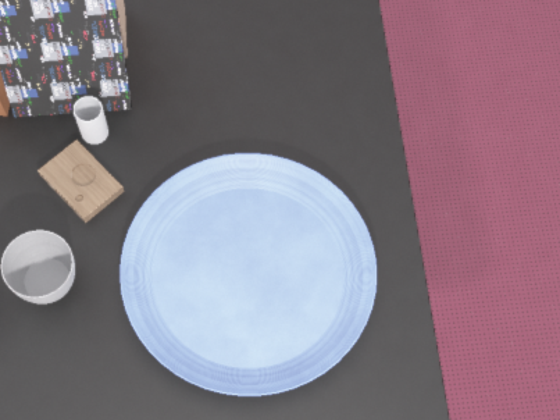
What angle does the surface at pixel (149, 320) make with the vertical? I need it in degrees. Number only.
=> 60
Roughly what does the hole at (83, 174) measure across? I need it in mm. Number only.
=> 28
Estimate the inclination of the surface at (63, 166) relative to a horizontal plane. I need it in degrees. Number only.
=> 1
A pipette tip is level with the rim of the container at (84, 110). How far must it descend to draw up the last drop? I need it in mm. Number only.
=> 49
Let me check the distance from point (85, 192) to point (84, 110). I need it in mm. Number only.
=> 93
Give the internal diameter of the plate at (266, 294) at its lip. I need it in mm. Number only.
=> 264
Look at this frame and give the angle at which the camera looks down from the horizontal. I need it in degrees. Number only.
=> 67
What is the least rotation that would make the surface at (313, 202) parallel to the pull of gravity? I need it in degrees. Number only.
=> 62
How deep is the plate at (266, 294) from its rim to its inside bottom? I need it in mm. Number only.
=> 20
